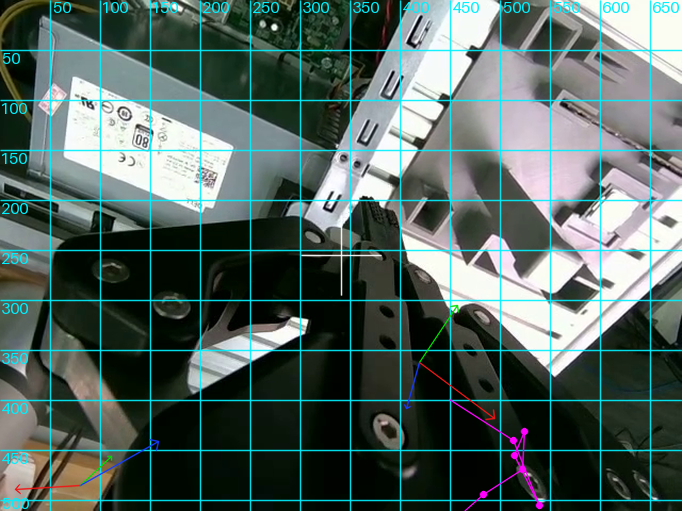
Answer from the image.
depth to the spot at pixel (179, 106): 19.6 centimeters
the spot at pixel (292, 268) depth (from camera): 11.1 centimeters
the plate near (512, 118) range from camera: 34.2 centimeters
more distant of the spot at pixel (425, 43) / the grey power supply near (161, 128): The grey power supply near (161, 128)
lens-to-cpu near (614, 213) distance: 36.8 centimeters
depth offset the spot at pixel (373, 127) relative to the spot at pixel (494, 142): -17.0 centimeters
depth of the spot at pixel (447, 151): 35.9 centimeters
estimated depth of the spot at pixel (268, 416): 6.5 centimeters
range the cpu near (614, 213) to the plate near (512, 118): 12.8 centimeters
